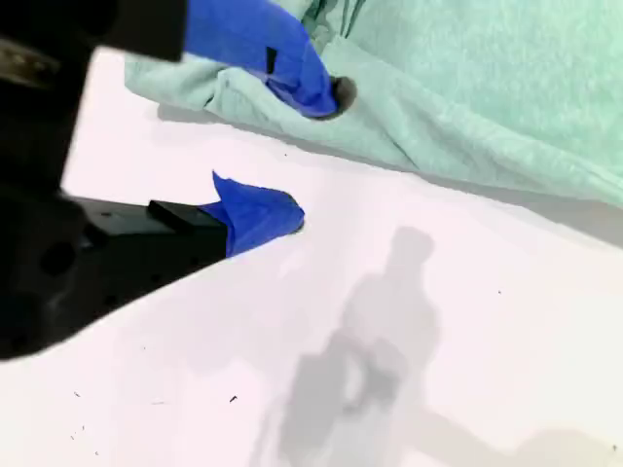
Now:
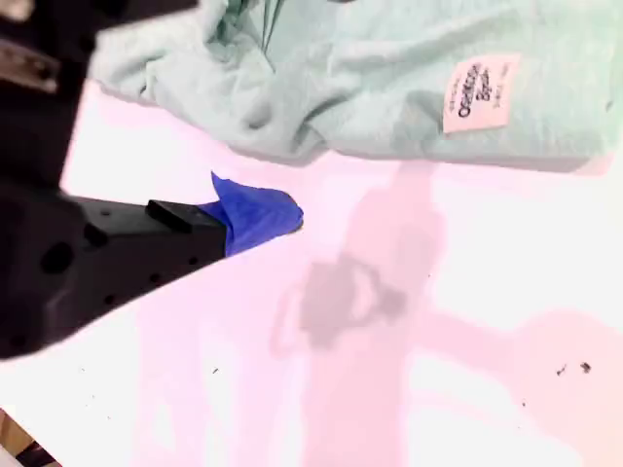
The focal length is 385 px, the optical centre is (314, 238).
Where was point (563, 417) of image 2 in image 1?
out of view
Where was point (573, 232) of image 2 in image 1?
out of view
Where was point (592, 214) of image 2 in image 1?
out of view
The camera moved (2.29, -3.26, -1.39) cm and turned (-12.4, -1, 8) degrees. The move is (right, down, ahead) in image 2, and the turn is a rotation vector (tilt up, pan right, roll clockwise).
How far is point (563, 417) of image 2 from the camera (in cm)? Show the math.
Match in image 1: out of view, so can't triangulate
Depth by eye ≈ 12.6 cm
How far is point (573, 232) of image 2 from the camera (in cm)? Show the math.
Match in image 1: out of view, so can't triangulate
Depth by eye ≈ 12.4 cm
